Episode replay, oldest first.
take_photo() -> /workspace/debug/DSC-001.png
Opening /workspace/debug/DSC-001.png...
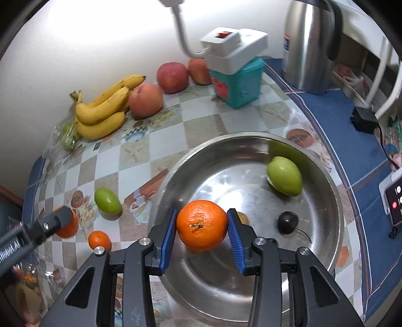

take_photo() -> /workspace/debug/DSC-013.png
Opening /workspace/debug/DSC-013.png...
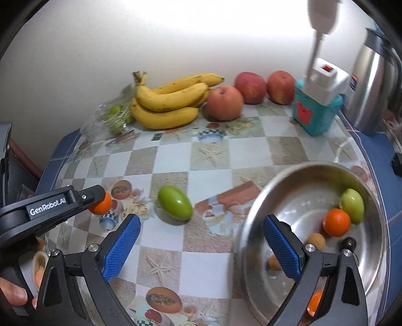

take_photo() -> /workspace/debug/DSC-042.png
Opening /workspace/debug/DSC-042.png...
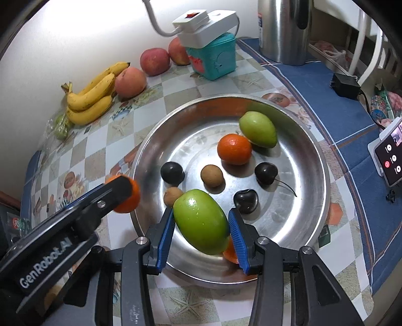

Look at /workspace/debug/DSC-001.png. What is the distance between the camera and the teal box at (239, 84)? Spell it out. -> Twenty centimetres
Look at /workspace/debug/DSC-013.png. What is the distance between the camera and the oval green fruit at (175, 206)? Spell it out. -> Nineteen centimetres
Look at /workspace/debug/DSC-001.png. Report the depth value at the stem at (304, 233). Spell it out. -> Fifteen centimetres
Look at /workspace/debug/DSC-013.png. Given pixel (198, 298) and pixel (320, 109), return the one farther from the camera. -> Pixel (320, 109)
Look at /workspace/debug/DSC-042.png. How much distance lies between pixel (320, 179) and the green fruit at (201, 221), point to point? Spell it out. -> Fourteen centimetres
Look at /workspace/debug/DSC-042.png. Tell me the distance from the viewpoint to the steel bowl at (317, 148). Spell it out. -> Fourteen centimetres
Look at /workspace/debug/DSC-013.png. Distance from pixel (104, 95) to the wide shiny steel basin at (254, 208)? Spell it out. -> Fifty-two centimetres
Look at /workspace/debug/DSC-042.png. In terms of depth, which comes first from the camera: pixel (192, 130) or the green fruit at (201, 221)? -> The green fruit at (201, 221)
